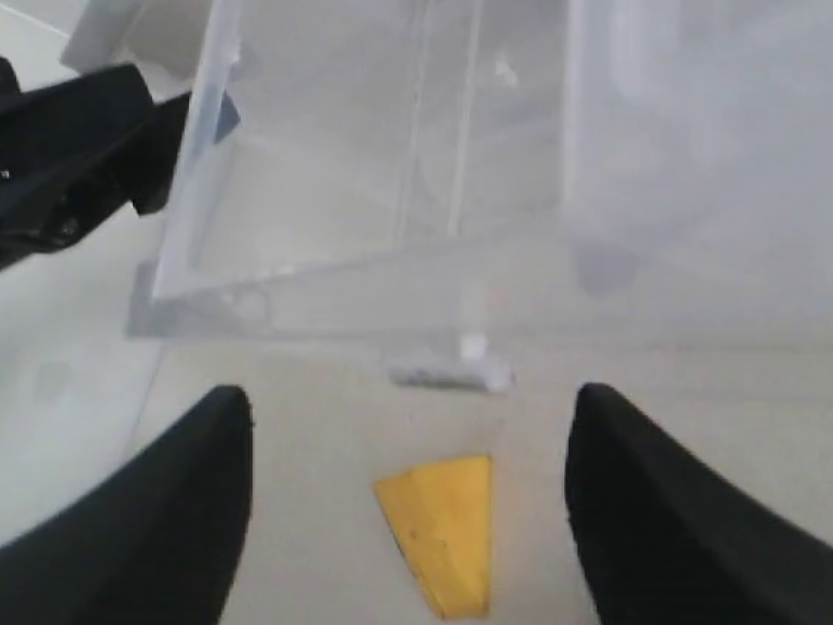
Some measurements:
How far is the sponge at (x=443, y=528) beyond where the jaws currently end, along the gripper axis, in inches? Something like 6.0in.
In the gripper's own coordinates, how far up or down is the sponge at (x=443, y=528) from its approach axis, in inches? Shift 6.1in down.
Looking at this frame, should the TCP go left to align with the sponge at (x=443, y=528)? nope
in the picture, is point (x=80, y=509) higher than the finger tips Nope.
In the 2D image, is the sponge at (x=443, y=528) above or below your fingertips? In the 2D image, the sponge at (x=443, y=528) is below the fingertips.
